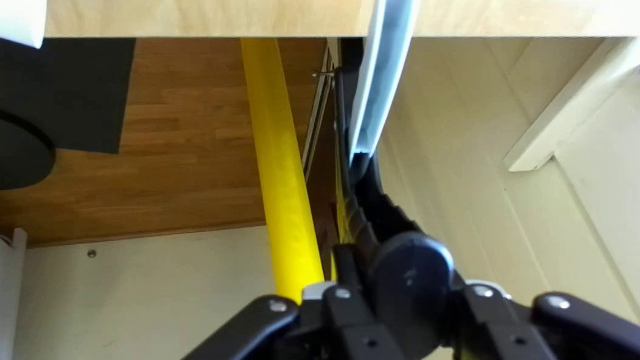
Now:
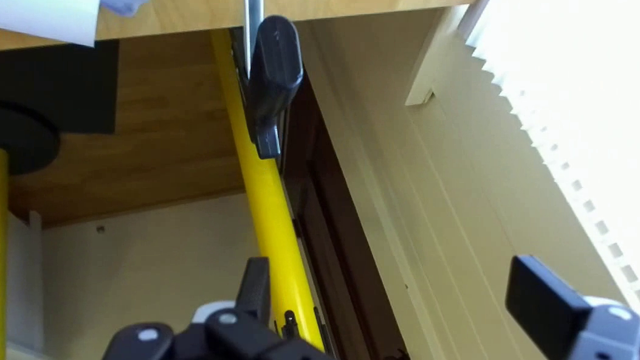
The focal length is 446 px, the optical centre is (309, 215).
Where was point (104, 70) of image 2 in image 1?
[115, 80]
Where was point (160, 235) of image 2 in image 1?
[156, 266]
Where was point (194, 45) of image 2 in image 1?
[218, 65]
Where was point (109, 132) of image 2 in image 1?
[112, 152]
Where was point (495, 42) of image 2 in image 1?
out of view
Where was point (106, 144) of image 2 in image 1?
[106, 164]
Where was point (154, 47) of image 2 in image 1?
[172, 63]
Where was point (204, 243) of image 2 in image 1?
[204, 280]
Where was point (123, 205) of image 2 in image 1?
[119, 230]
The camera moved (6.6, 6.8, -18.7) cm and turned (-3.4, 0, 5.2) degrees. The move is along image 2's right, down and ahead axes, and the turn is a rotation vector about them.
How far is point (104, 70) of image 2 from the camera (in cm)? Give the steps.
Same point in image 1: (115, 80)
Lens distortion: small
Corrected for the turn = (115, 80) rotated by (3.4, 0, -5.2) degrees = (98, 69)
Parallax in x = 98 - 104 = -6 px, too small to triangulate
Depth ≈ 132.7 cm
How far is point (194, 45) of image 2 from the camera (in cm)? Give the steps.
Same point in image 1: (218, 65)
Lens distortion: small
Corrected for the turn = (218, 65) rotated by (3.4, 0, -5.2) degrees = (201, 44)
Parallax in x = 201 - 194 = 7 px, too small to triangulate
Depth ≈ 134.8 cm
